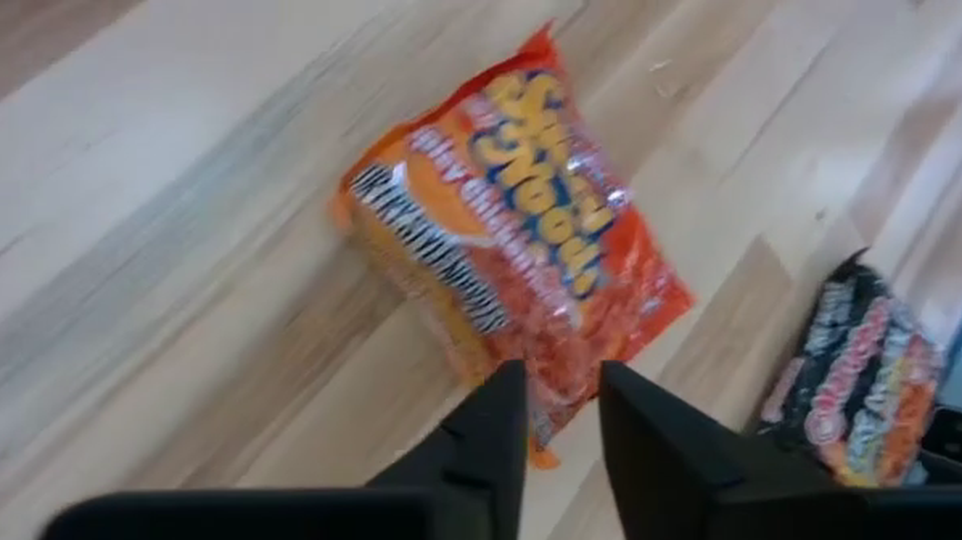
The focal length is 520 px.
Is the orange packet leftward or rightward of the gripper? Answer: Left
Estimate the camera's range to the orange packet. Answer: Roughly 18.5 cm
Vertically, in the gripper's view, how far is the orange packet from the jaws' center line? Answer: Up: 1.0 cm
